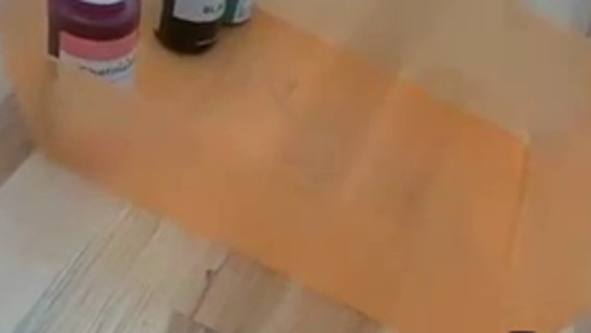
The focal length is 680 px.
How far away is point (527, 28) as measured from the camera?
374mm

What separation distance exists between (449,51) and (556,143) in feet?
0.264

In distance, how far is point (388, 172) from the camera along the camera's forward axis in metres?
0.360

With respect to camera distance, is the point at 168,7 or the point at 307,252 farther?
the point at 168,7

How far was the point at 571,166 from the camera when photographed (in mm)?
346

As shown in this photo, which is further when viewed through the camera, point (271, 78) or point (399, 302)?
point (271, 78)

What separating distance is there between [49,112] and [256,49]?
0.146m

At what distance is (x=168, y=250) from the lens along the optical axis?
0.292m

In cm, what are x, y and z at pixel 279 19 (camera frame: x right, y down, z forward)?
(-0.9, -8.6, 41.9)

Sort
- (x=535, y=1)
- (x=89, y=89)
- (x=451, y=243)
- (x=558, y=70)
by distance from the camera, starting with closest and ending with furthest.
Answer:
1. (x=89, y=89)
2. (x=451, y=243)
3. (x=558, y=70)
4. (x=535, y=1)

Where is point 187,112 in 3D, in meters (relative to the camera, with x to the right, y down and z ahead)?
(-0.054, -0.027, 0.348)

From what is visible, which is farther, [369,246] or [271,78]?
[271,78]

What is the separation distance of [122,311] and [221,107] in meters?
0.129

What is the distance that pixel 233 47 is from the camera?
0.392 m

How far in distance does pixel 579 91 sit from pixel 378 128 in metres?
0.111

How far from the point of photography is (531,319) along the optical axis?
0.837 ft

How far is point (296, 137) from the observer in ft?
1.177

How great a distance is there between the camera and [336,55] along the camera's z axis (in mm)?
413

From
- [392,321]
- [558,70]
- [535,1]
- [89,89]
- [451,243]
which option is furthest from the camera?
[535,1]

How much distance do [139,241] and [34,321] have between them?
0.056 m

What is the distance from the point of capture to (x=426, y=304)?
27.4 cm

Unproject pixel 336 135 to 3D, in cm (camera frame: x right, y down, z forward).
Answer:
(2.2, -1.6, 36.9)

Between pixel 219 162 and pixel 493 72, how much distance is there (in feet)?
0.662
